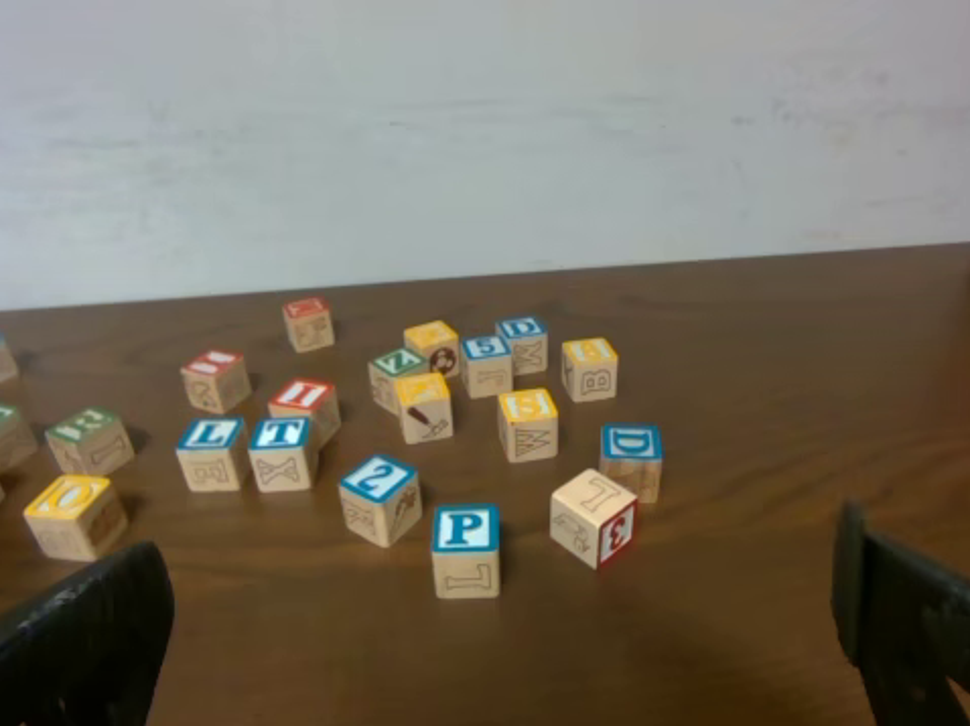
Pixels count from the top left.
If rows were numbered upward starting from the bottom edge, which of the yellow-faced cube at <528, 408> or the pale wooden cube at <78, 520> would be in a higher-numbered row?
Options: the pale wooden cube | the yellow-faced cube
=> the yellow-faced cube
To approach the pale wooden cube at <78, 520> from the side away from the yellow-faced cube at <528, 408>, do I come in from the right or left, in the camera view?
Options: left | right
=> left
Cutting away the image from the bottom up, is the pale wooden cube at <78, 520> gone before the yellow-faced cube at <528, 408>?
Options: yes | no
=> yes
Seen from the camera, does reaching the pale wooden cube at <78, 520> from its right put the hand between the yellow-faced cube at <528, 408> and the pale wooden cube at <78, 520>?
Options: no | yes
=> yes
